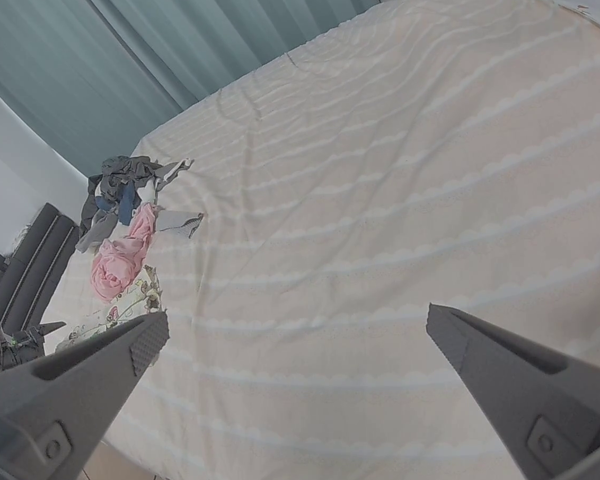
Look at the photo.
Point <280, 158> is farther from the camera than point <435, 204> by 26.6 cm.
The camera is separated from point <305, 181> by 54.1 cm.
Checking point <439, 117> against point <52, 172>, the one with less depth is point <439, 117>.
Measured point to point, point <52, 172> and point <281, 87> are 255.1 cm apart.
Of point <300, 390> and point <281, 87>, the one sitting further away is point <281, 87>.
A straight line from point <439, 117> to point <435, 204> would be 15.4 cm long.
